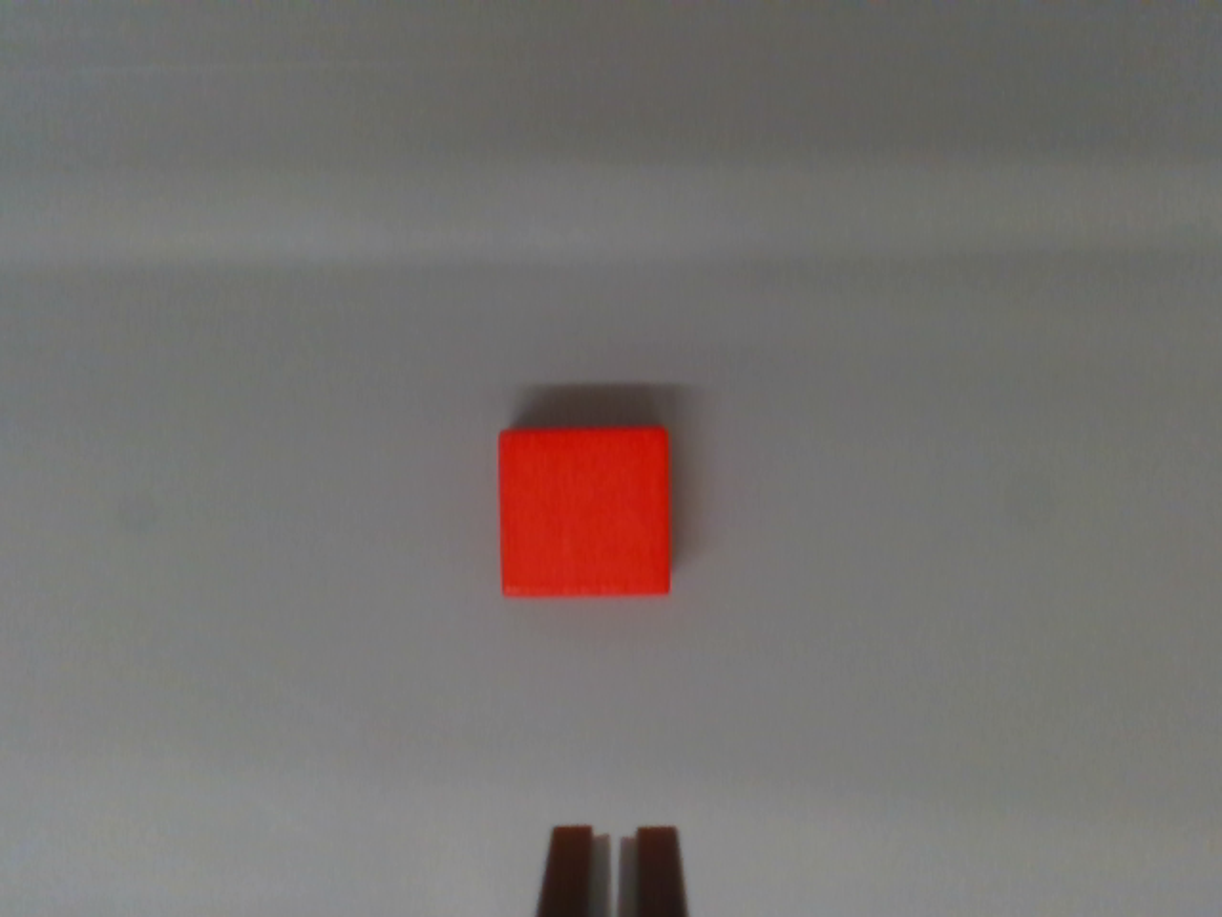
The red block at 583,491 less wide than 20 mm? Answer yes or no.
no
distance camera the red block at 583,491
Somewhere near 31 cm.
